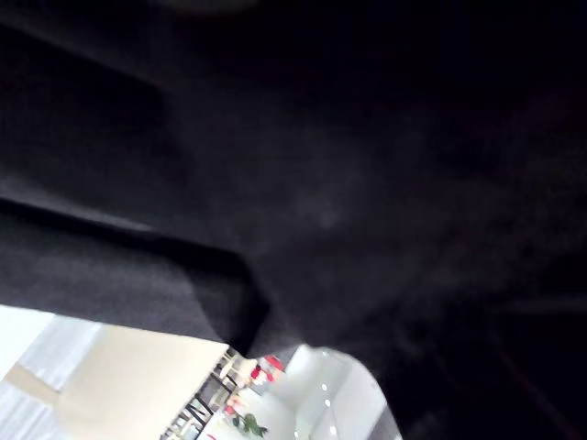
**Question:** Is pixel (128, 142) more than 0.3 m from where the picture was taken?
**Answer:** Nope

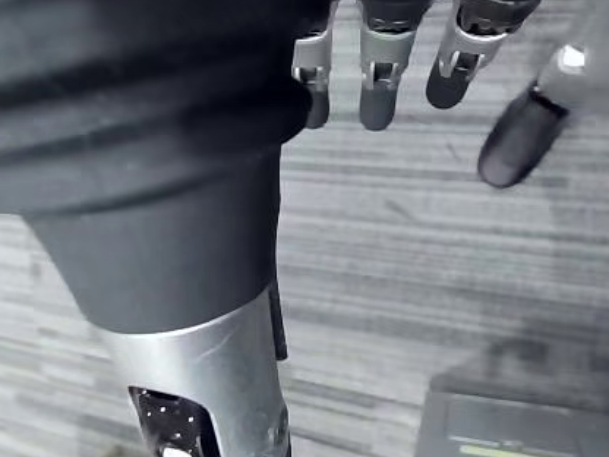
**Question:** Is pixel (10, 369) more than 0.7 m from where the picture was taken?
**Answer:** Yep

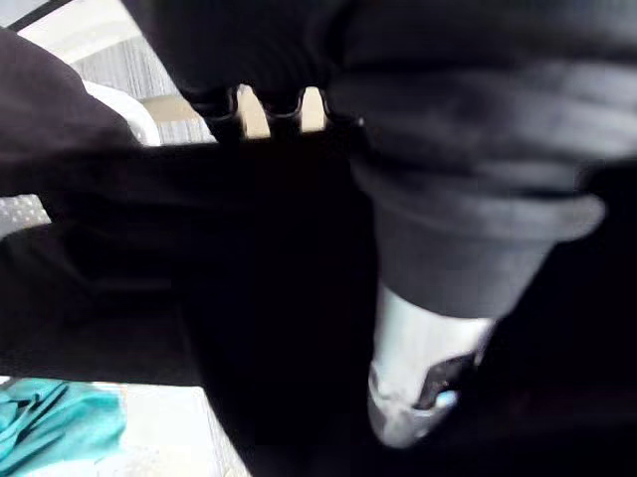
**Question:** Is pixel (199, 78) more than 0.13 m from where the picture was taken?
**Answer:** Nope

